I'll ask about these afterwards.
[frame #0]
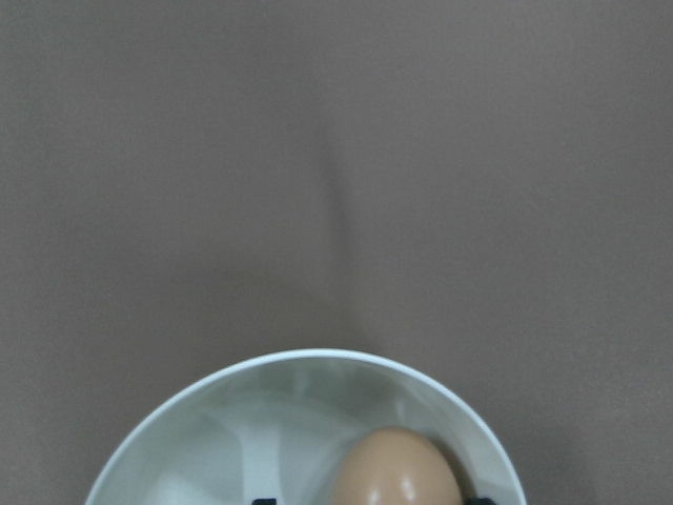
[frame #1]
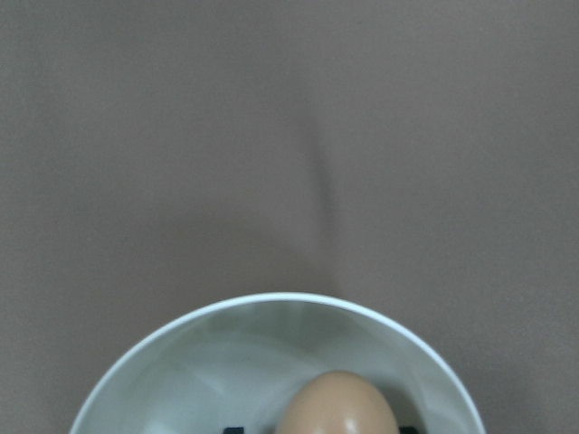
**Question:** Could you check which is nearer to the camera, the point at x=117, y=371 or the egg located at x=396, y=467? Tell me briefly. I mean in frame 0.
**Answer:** The egg located at x=396, y=467 is nearer the lens.

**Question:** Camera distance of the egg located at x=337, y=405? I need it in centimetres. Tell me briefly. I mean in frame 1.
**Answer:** Roughly 13.4 cm.

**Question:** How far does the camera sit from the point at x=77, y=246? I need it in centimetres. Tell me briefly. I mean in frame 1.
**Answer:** It's roughly 16.1 cm from the lens.

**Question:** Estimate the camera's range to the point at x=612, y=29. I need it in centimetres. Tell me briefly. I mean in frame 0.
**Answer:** It's roughly 17.5 cm from the lens.

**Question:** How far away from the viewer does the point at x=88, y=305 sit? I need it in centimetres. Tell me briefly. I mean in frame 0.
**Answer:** 17.3 cm, roughly.

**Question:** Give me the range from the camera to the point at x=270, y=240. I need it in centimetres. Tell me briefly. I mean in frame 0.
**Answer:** The point at x=270, y=240 sits about 17.4 cm away.

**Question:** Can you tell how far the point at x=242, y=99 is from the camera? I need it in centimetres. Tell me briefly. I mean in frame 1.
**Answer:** Maybe 16.0 cm.

